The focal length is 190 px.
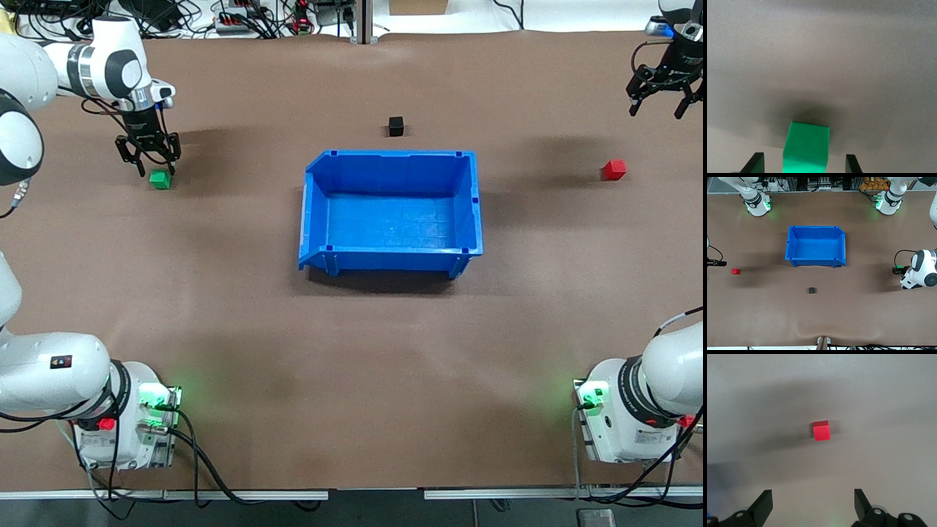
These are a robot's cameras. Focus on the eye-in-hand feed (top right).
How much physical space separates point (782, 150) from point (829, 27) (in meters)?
0.13

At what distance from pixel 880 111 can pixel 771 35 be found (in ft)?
0.33

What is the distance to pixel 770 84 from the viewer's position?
146mm

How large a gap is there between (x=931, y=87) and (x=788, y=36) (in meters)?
0.11

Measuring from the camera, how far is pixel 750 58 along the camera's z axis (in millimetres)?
135

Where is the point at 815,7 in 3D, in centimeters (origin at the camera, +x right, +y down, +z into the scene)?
(-0.4, -4.6, 11.3)

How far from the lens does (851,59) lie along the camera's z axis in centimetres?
13.0

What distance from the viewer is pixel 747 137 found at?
18.2 centimetres

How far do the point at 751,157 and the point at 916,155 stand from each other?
0.485ft

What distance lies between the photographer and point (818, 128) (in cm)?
16.3

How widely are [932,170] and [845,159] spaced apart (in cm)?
8.8

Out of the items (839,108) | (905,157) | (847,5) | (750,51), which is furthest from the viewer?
(905,157)

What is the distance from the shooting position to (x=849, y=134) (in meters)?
0.17

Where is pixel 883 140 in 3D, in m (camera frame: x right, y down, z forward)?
(0.056, 0.049, 0.170)

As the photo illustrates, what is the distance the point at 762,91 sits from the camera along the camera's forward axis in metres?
0.15

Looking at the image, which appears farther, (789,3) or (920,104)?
(920,104)

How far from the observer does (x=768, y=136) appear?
0.588ft

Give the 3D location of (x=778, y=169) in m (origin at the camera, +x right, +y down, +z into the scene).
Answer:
(-0.050, 0.093, 0.207)

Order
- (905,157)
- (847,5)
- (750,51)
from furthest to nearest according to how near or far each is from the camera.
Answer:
(905,157), (750,51), (847,5)

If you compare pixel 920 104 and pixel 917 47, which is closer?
pixel 917 47

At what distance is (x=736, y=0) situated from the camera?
0.373 ft

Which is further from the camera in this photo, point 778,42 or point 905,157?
point 905,157

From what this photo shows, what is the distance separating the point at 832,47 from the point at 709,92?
0.11 metres
